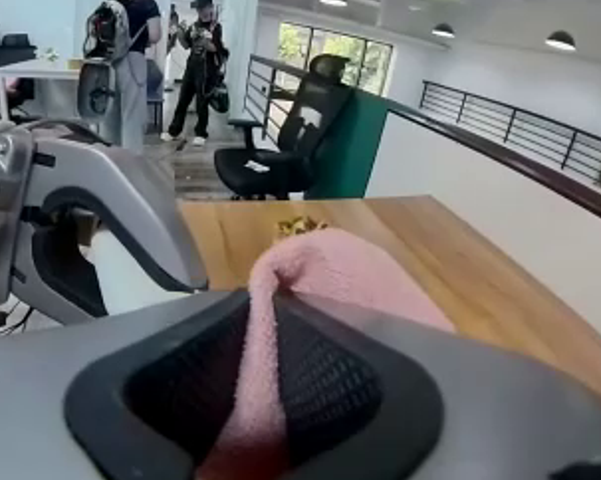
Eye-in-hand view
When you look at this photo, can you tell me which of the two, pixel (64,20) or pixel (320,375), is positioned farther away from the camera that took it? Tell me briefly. The more distant is pixel (64,20).
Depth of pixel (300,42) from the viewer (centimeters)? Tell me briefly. That's 441 cm.
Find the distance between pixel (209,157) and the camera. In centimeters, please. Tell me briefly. It's roughly 273 cm from the lens.
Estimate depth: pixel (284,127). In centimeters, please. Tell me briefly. Around 185 cm.
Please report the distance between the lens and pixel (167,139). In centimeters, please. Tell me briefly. Maybe 287 cm.
